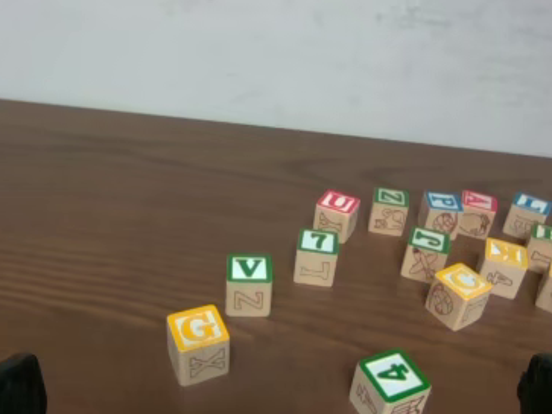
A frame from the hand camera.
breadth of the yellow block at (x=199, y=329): 0.03 m.
